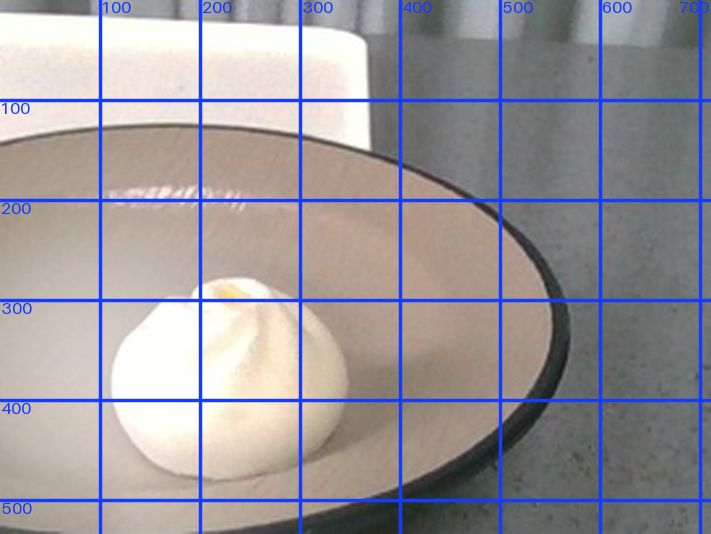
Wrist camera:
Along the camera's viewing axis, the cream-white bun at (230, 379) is 23.4 cm out.
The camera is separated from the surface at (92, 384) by 29.9 cm.
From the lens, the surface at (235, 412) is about 23.3 cm away.
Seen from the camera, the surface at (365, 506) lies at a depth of 20.7 cm.
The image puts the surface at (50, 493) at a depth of 21.2 cm.
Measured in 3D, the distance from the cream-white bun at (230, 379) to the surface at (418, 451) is 4.5 cm.
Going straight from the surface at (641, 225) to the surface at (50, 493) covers 32.3 cm.
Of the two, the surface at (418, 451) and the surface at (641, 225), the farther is the surface at (641, 225).
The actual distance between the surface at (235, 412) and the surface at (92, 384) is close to 8.2 cm.
